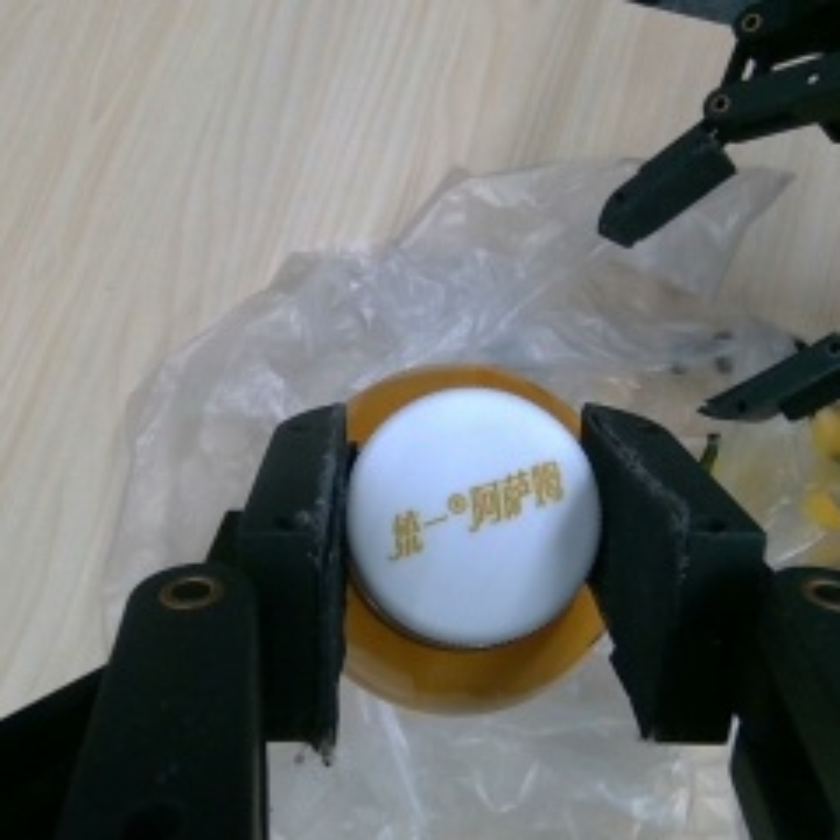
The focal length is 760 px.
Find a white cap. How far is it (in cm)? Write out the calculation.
Position in the image: (474, 498)
Edges: (474, 390), (474, 645)
Span in the image = 645 - 390 = 255 px
True span ~ 3.1 cm
Depth = focal length * true span / span in the image = 760 * 3.1 / 255 = 9.2 cm
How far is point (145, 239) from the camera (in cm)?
35.6
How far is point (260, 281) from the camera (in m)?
0.349
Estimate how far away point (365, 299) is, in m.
0.300
